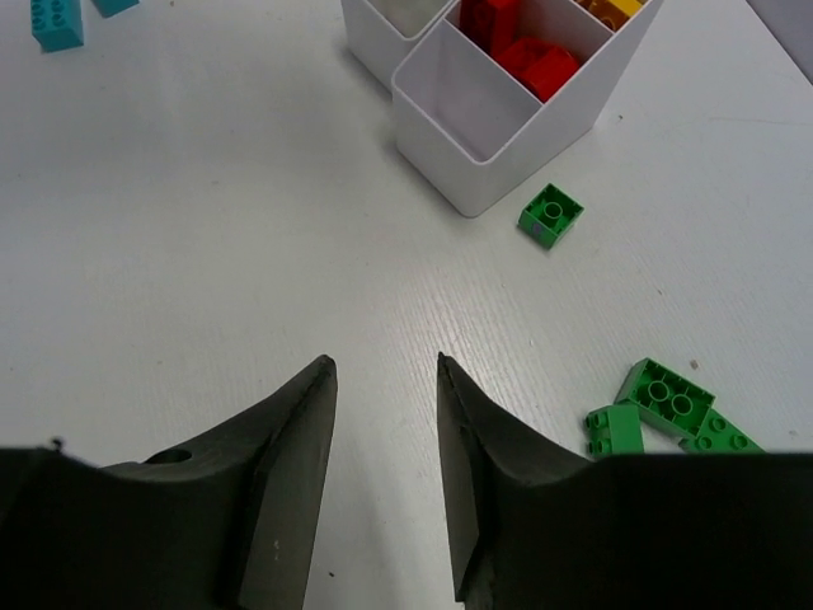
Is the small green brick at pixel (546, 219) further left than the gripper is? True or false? false
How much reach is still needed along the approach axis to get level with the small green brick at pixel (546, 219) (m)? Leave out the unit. 0.196
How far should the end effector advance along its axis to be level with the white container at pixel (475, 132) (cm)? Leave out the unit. 26.1
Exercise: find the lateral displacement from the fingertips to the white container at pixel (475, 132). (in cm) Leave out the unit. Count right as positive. 5.7
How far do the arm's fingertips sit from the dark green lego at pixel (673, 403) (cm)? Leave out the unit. 25.3
